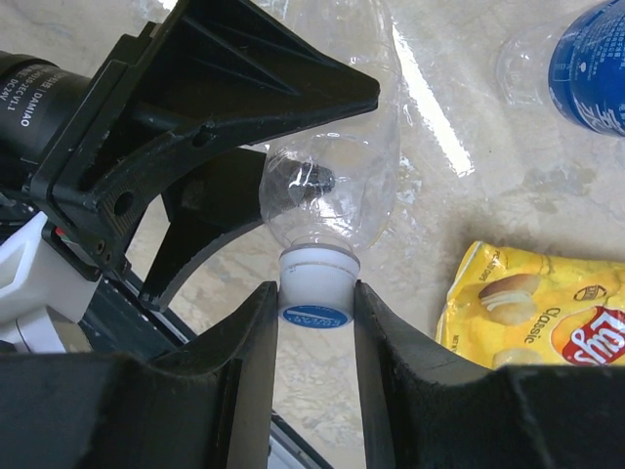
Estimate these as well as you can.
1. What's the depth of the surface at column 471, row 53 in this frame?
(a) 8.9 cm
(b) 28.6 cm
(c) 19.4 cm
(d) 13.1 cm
b
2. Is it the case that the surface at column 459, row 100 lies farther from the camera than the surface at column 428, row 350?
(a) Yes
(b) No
a
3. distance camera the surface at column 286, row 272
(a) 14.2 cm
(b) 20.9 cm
a
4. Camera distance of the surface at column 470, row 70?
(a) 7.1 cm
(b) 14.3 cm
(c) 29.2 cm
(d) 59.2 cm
c
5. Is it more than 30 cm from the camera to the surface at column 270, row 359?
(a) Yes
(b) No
b
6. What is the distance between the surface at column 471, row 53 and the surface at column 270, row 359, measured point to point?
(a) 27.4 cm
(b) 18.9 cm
a
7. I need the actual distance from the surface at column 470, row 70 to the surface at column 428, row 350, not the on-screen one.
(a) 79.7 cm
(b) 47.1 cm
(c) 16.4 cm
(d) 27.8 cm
d
